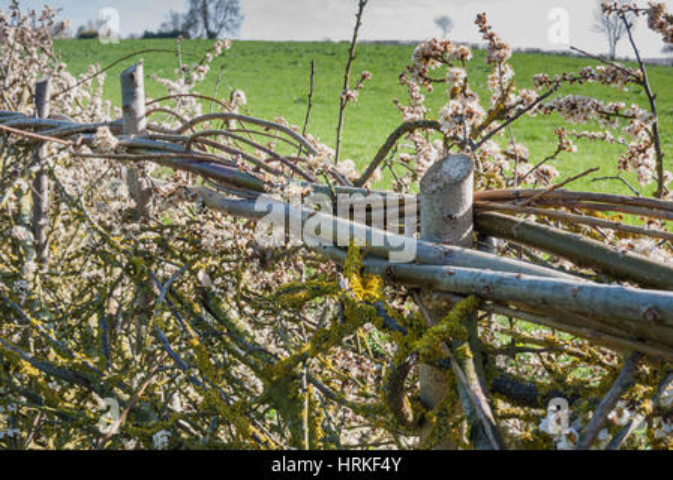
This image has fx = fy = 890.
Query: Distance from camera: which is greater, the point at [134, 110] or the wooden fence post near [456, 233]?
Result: The point at [134, 110]
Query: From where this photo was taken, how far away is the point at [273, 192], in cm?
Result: 130.3 cm
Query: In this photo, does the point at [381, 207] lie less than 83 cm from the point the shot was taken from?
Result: No
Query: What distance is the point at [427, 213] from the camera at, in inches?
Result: 44.7 in
